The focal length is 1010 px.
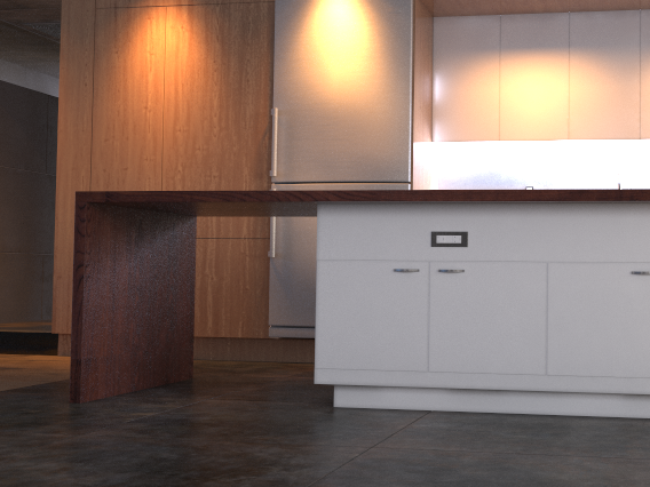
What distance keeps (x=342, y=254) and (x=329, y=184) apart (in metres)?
2.23

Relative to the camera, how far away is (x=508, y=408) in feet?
14.2

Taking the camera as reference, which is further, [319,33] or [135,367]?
[319,33]

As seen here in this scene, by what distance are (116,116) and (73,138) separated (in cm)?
35

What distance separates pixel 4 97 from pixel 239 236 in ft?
9.51

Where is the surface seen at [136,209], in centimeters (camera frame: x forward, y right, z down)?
(524, -93, -17)

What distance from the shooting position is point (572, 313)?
421 centimetres

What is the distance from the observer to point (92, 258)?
486 centimetres

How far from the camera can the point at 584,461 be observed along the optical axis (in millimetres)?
3206

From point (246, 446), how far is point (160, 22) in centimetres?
436

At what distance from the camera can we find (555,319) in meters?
4.23

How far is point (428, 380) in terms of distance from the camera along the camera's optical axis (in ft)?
14.4

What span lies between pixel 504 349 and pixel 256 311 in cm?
289

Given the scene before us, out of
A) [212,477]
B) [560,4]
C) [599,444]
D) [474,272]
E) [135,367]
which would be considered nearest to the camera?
[212,477]

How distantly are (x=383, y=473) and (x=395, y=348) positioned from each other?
4.67 ft

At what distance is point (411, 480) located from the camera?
2.94 meters

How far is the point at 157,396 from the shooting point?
5.03m

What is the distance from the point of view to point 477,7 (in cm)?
686

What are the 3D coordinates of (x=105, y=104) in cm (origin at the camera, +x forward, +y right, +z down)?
(732, -151, -97)

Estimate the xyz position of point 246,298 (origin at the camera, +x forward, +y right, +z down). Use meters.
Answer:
(6.95, -0.52, 0.37)

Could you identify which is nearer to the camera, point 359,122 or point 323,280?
point 323,280

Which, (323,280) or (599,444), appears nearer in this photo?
(599,444)

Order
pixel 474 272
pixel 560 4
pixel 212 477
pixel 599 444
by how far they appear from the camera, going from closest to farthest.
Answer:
pixel 212 477, pixel 599 444, pixel 474 272, pixel 560 4
